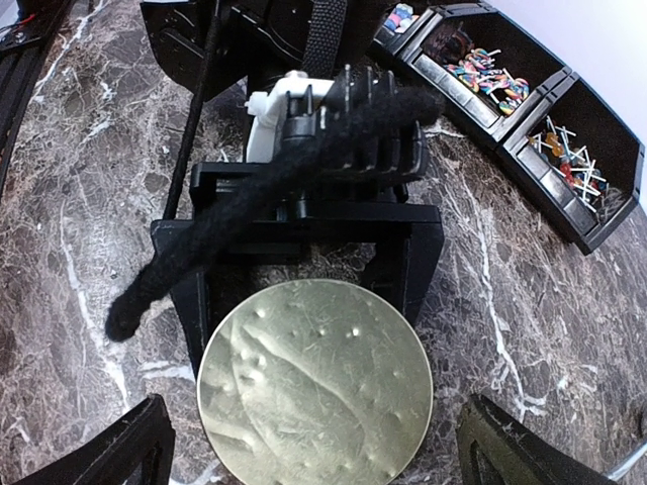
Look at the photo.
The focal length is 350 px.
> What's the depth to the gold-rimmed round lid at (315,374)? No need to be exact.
4 in
